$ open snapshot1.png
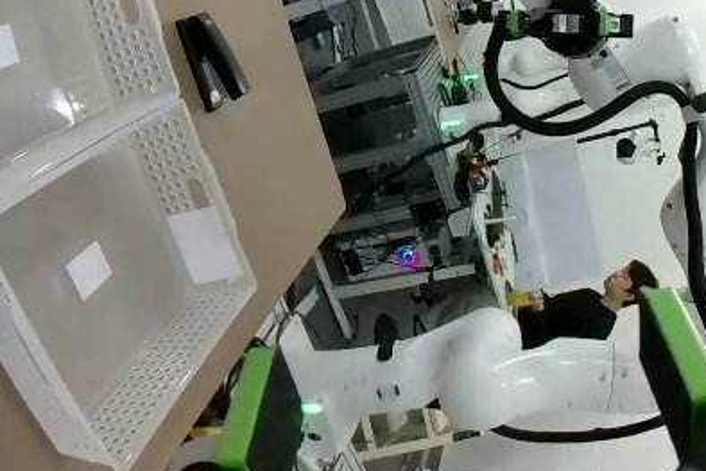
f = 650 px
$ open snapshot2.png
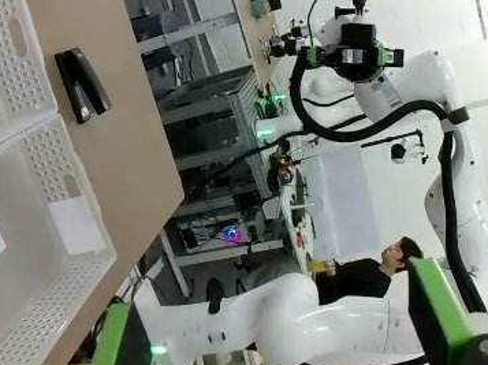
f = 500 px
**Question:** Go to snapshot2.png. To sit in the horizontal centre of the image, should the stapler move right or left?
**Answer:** right

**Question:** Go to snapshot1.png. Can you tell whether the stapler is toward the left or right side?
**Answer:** left

